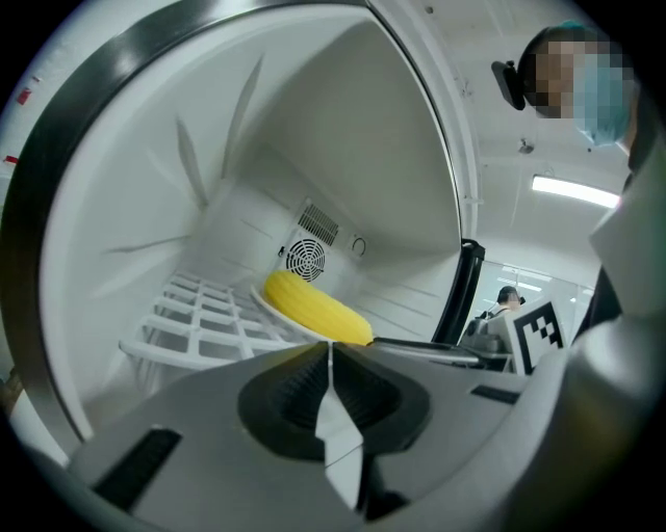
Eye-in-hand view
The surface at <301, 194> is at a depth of 251 millimeters.
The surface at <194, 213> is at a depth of 106 millimeters.
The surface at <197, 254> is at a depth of 172 millimeters.
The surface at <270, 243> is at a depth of 237 millimeters.
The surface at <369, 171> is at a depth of 192 millimeters.
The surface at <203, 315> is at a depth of 98 millimeters.
